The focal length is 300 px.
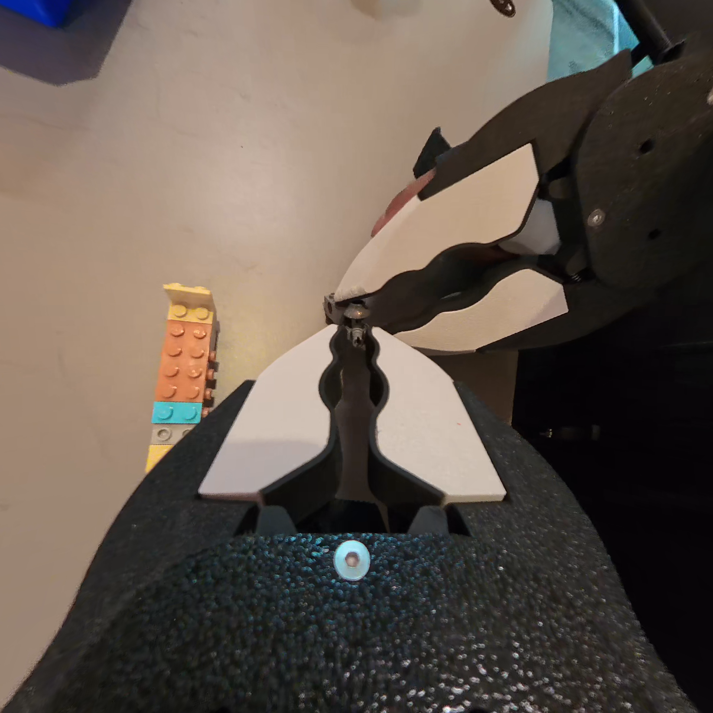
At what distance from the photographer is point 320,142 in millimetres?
184

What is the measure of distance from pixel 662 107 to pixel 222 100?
7.75 inches

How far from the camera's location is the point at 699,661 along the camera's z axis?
4.36 inches

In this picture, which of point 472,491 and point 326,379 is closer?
point 472,491

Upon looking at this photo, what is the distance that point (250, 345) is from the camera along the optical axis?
14.7 centimetres

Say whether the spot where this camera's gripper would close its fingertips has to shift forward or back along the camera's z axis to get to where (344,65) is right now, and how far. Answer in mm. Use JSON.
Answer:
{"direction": "forward", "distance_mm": 60}

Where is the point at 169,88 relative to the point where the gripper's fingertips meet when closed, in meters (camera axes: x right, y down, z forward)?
(-0.098, -0.130, 0.015)

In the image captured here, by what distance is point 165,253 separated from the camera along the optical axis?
14.1cm

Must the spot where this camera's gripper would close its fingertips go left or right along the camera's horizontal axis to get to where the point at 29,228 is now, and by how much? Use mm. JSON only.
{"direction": "left", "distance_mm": 136}

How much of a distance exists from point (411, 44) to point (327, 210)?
0.567ft

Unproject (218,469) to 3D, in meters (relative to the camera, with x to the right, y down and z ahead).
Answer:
(-0.031, 0.025, 0.067)

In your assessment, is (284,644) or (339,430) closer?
(284,644)

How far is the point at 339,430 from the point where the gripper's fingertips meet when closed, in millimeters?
51

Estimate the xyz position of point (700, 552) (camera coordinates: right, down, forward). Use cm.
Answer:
(13.5, 7.7, 11.7)

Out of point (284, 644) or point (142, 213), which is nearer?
point (284, 644)

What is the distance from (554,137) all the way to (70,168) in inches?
7.85

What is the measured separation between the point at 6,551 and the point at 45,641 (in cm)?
3.4

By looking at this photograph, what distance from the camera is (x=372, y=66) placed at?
0.695 ft

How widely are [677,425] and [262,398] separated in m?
0.18

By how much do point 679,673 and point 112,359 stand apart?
0.26 m

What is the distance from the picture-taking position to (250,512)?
0.06 metres

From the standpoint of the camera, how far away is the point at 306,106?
186 millimetres

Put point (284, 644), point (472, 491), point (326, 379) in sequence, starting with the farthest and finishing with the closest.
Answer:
point (326, 379)
point (472, 491)
point (284, 644)

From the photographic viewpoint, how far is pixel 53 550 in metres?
0.11

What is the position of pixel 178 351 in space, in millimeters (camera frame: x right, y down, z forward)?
(-70, -2, 117)

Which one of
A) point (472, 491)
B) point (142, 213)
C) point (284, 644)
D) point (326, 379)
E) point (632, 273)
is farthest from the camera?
point (142, 213)

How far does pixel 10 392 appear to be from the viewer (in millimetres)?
113
